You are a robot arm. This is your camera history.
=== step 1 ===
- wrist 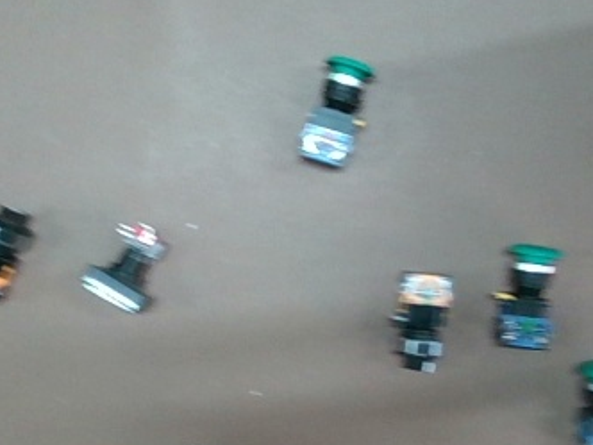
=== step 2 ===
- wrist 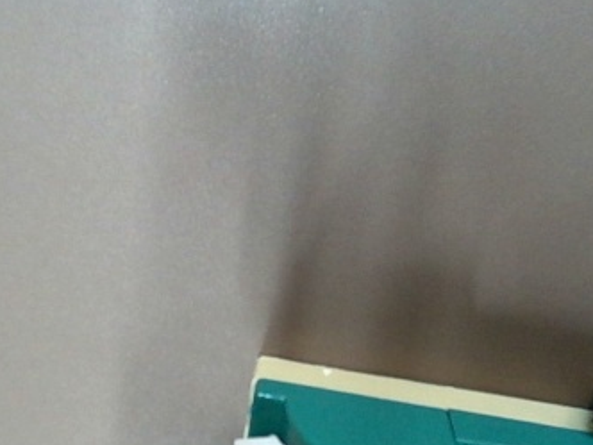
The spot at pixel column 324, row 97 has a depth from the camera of 0.187 metres.
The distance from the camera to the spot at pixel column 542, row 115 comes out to 0.185 metres.
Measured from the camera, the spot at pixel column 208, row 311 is 0.200 metres away.
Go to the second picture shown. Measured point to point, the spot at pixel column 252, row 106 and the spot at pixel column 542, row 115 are 0.074 metres apart.
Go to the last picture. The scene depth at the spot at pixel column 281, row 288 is 0.197 metres.
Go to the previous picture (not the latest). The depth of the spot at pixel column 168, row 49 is 0.553 metres.
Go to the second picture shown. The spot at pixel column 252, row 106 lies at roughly 0.188 metres from the camera.
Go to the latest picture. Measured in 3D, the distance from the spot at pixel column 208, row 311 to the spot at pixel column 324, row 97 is 0.068 metres.
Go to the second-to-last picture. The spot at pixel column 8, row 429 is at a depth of 0.552 metres.
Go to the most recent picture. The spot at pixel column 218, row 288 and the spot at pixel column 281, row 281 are 0.018 metres apart.
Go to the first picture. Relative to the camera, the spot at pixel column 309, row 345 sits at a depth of 0.558 metres.
